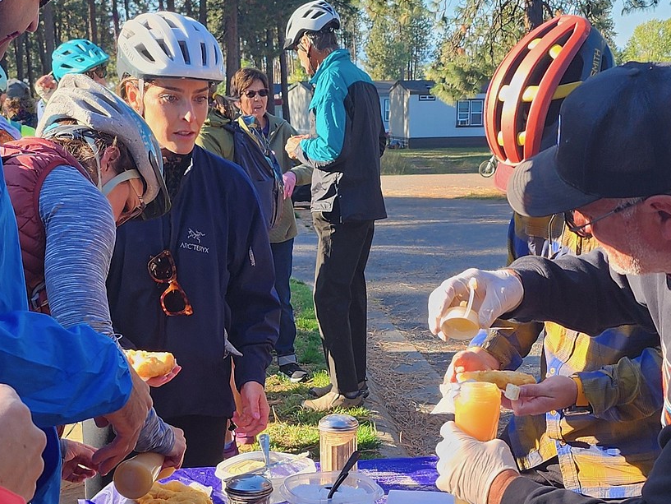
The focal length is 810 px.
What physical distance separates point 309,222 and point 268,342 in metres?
17.6

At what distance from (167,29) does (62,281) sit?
1.93 m

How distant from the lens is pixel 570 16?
3748 millimetres

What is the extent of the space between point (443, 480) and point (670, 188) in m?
1.07

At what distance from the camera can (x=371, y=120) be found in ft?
22.1

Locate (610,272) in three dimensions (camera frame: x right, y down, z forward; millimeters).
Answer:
(965, 72, 2839)

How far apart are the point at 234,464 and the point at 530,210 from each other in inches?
63.0

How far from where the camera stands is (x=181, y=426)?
3.55 meters

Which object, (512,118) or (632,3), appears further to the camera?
(632,3)

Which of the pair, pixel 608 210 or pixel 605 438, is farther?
pixel 605 438

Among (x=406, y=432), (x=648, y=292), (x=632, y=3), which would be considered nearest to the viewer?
(x=648, y=292)

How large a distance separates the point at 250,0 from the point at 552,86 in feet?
97.9

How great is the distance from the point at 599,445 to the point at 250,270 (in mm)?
1624

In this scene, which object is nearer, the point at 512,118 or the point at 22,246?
the point at 22,246

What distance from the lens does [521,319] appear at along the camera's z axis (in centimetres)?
296

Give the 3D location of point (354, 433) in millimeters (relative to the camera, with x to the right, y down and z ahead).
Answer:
(71, 684, 3033)

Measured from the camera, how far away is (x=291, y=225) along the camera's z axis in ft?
26.4

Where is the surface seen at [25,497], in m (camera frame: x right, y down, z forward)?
(-0.49, 0.39, 1.28)

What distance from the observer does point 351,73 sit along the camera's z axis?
21.4 ft

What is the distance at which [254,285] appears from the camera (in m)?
3.61

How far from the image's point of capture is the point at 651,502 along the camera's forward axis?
1.91 m

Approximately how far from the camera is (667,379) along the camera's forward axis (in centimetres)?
229

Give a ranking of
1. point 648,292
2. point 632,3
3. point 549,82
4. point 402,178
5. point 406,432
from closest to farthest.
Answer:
point 648,292
point 549,82
point 406,432
point 632,3
point 402,178
